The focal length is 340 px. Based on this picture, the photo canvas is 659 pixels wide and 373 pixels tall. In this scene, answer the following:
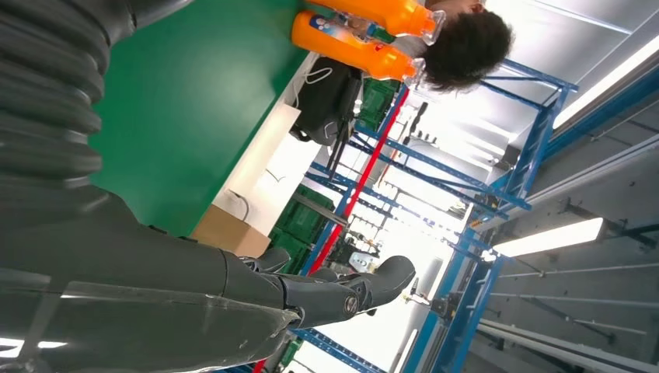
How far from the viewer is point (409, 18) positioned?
589 mm

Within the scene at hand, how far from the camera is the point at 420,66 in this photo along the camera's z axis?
0.64m

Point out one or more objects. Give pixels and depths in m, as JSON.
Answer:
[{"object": "upright bottles", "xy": [350, 47], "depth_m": 0.636}]

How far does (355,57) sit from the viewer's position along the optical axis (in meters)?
0.64
